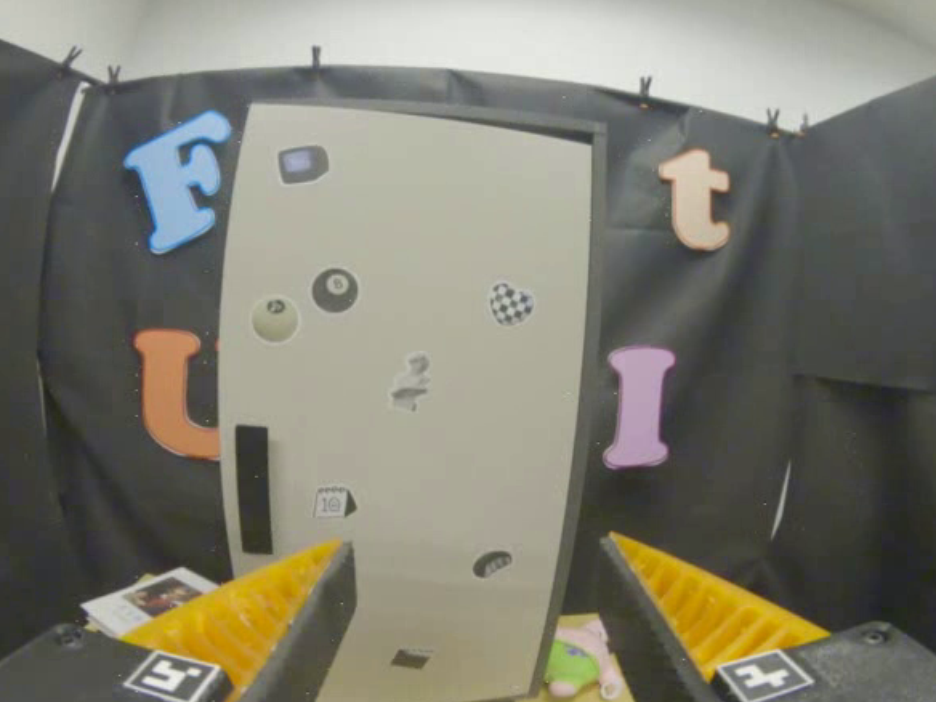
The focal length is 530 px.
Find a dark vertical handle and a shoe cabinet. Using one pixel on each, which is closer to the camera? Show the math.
Dark vertical handle: pixel (252, 488), depth ≈ 48.3 cm
Shoe cabinet: pixel (566, 401), depth ≈ 53.4 cm
Depths: 48.3 < 53.4
Answer: dark vertical handle
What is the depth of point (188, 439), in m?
0.99
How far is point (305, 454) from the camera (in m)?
0.51
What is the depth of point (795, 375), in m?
1.13
